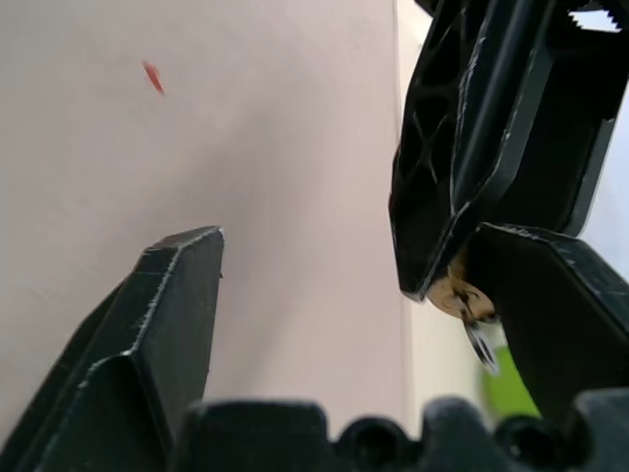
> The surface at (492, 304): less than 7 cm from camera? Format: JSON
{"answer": false}
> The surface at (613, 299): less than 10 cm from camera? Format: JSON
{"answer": true}
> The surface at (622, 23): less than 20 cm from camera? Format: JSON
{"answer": true}
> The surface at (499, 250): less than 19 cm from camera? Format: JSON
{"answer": true}
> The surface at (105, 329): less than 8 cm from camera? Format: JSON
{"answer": true}
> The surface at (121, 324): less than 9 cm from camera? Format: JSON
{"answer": true}
